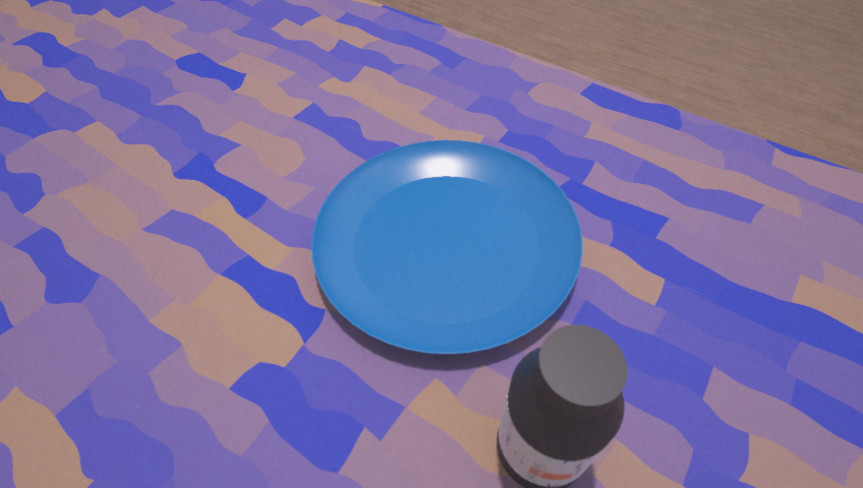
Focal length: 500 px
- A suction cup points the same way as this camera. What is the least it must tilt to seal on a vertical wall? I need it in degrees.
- 53 degrees
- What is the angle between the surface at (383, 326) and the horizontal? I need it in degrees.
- 27 degrees
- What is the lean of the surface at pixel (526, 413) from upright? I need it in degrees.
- 25 degrees
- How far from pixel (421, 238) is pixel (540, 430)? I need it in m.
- 0.17 metres
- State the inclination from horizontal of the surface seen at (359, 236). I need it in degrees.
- 2 degrees
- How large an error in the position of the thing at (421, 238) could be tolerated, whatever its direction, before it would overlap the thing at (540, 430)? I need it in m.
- 0.03 metres
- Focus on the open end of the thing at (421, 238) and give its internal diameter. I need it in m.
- 0.17 metres
